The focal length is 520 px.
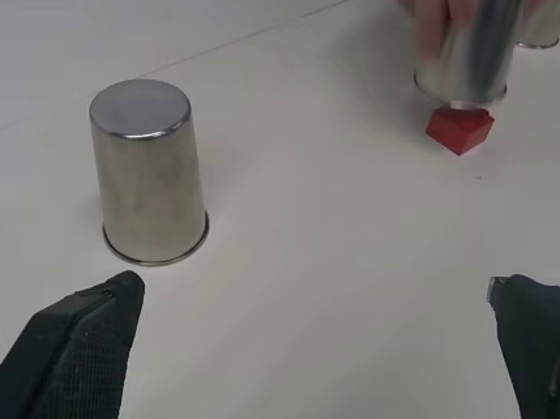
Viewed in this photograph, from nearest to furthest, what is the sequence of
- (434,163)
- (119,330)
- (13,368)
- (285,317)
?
(13,368), (119,330), (285,317), (434,163)

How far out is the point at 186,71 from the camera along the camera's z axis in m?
0.381

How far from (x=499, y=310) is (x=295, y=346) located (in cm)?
14.9

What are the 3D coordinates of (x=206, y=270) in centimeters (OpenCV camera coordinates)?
(-3.8, 3.2, 26.4)

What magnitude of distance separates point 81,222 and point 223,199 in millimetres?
79

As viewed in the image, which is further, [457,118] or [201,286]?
[457,118]

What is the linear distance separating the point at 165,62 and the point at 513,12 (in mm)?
235

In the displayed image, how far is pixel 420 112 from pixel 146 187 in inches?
8.49

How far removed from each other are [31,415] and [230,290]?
0.654 ft

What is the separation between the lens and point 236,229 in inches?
11.17

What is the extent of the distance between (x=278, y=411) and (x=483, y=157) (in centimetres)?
22.2

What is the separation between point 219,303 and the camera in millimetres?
250

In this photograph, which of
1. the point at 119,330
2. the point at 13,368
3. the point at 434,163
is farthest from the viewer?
the point at 434,163

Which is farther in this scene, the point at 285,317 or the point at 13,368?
the point at 285,317

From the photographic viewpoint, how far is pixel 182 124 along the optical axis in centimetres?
22.8

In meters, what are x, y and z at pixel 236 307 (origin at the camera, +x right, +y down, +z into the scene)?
(-0.021, 0.048, 0.250)

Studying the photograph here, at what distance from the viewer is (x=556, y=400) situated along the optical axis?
76mm

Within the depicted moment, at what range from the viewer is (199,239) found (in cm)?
27.6

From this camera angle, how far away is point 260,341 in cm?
23.6

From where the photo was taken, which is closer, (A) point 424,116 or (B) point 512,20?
(B) point 512,20

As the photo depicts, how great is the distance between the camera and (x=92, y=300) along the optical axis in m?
0.082

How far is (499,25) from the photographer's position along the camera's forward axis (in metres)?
0.287

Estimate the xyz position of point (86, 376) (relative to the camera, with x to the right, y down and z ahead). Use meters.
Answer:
(-0.028, 0.024, 0.072)
